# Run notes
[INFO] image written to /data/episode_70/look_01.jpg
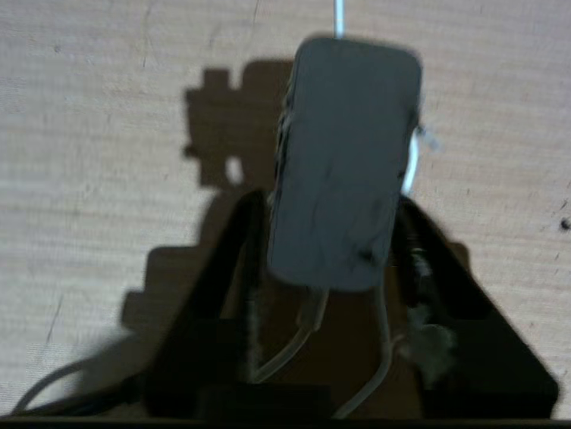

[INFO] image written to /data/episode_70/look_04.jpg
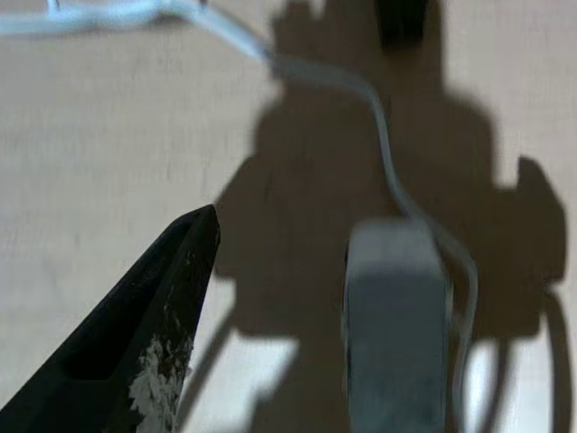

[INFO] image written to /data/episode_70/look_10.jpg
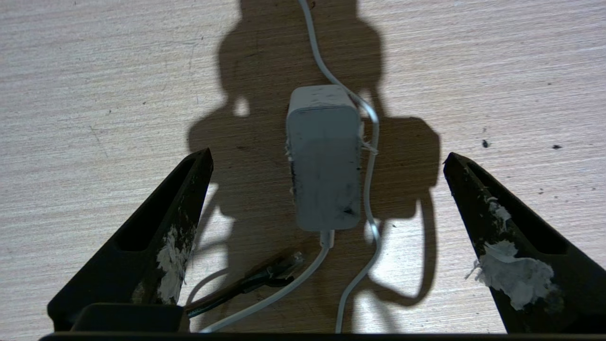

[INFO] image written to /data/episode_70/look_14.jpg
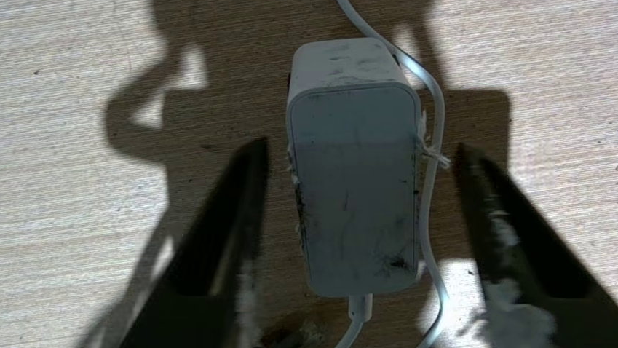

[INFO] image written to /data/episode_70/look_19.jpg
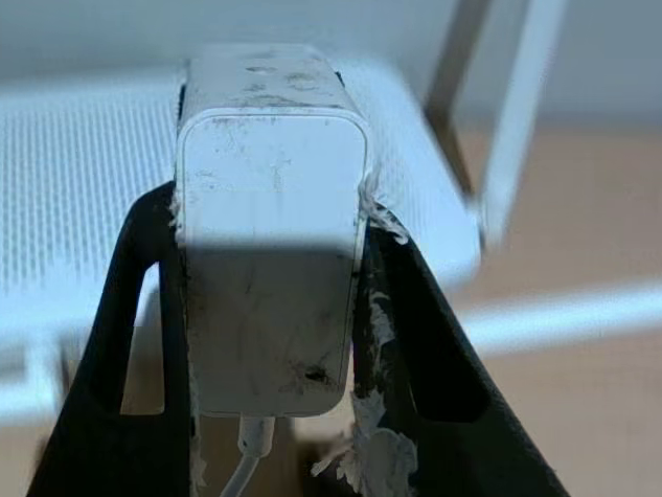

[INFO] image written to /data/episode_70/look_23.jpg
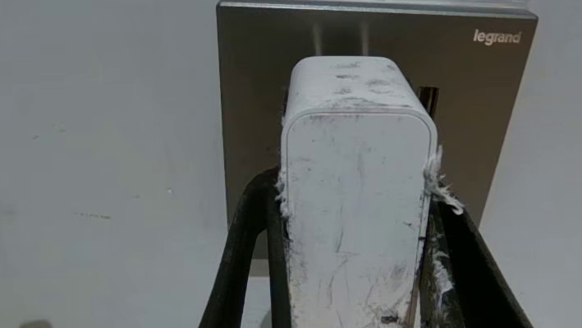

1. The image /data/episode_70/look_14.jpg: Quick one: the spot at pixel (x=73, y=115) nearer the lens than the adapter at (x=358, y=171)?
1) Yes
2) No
2)
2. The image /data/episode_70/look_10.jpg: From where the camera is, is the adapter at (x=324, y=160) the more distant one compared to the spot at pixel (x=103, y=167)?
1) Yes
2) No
2)
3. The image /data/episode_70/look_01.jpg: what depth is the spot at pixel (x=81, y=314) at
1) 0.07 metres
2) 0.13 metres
2)
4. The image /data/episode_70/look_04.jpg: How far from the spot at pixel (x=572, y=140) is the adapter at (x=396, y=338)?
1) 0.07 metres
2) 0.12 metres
2)
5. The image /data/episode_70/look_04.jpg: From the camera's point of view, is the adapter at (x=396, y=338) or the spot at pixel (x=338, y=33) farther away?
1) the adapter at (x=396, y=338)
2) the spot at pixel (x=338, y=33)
2)
